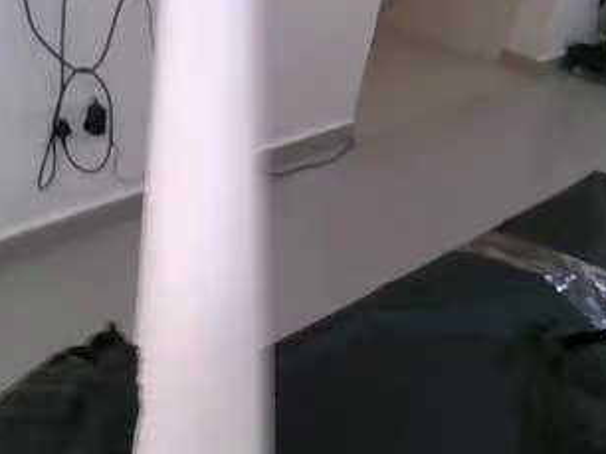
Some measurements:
Q1. Now find how far the surface at (567, 453) is from the surface at (593, 248). Answer in a sentence.
A1. As the crow flies, the surface at (593, 248) to the surface at (567, 453) is 21.8 inches.

Q2. depth of the surface at (317, 355) relative to the surface at (135, 387), how much more
Answer in a sentence.
A2. The extra depth of the surface at (317, 355) over the surface at (135, 387) is 13.0 inches.

Q3. Looking at this photo, is the surface at (567, 453) or the surface at (593, 248) farther from where the picture was taken? Answer in a sentence.
A3. Of the two, the surface at (567, 453) and the surface at (593, 248), the farther is the surface at (593, 248).

